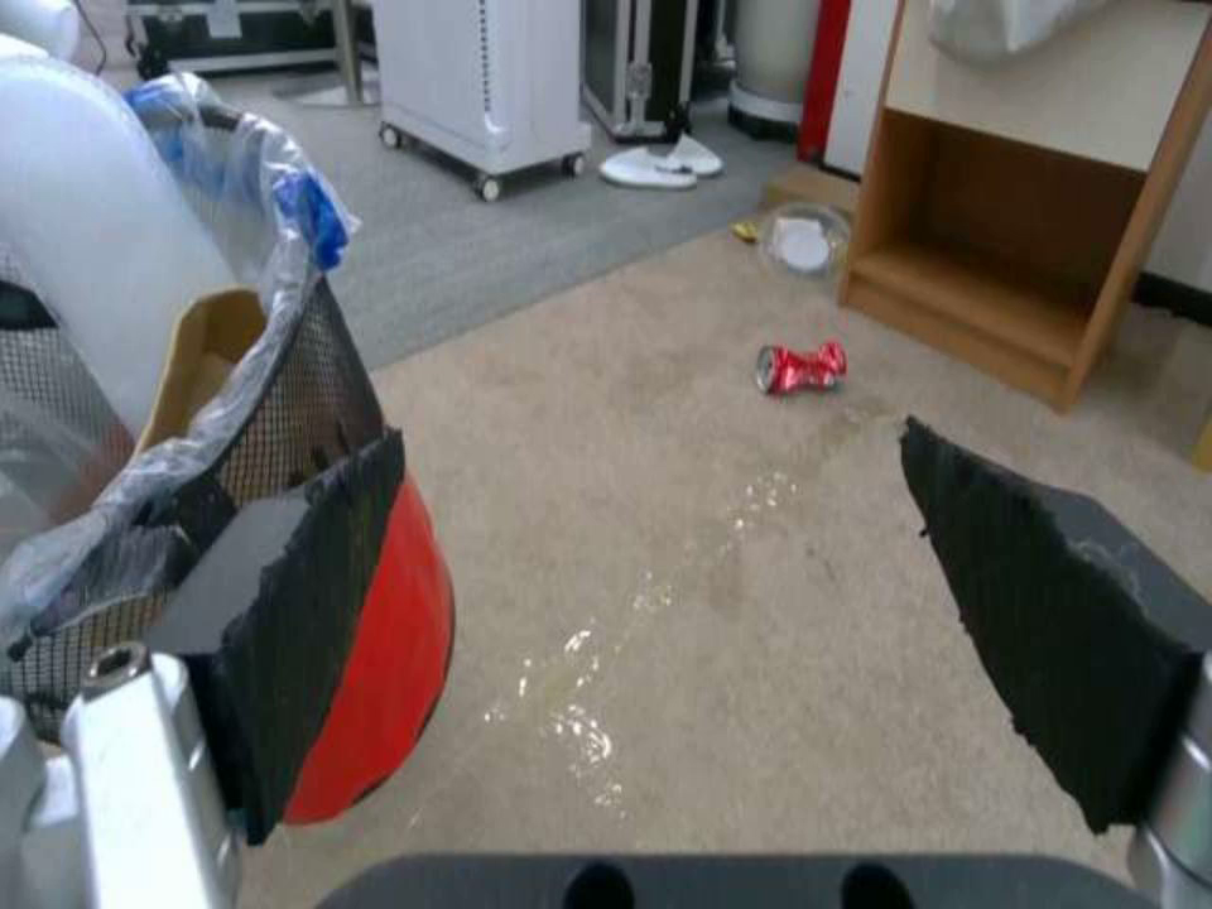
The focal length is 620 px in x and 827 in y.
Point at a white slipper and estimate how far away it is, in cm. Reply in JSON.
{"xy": [636, 168], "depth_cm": 165.3}
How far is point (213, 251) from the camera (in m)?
0.33
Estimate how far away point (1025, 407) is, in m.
0.96
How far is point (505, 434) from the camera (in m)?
0.86
